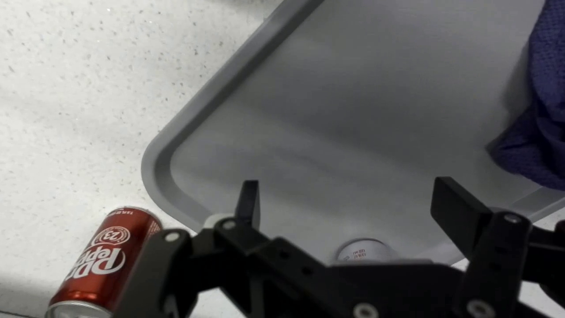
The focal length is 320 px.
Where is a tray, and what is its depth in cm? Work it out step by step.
Pixel: (359, 103)
Edge pixels: (161, 131), (503, 131)
Apparent size = 503 - 161 = 342 px
True size: about 28.2 cm
Distance from the camera = focal length * true size / apparent size = 320 * 28.2 / 342 = 26.4 cm
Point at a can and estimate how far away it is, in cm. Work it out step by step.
Pixel: (365, 250)
Edge pixels: (338, 249), (393, 249)
Apparent size = 393 - 338 = 55 px
True size: about 5.9 cm
Distance from the camera = focal length * true size / apparent size = 320 * 5.9 / 55 = 34.3 cm
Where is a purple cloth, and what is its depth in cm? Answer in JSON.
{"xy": [528, 151], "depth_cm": 25.5}
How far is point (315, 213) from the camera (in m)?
0.319
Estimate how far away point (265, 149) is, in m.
0.280
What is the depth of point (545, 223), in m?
0.333
